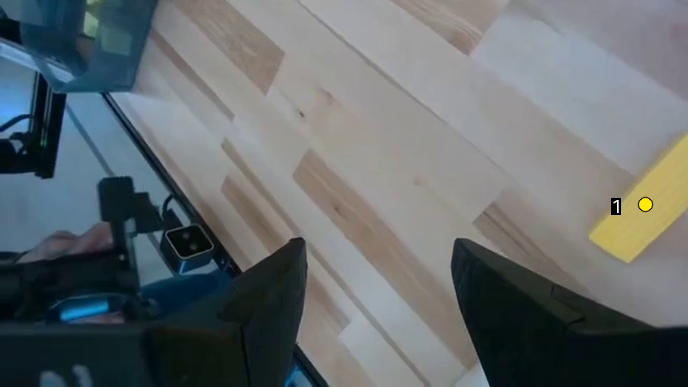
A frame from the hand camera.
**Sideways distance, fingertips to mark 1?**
right: 15.2 cm

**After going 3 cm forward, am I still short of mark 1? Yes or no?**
yes

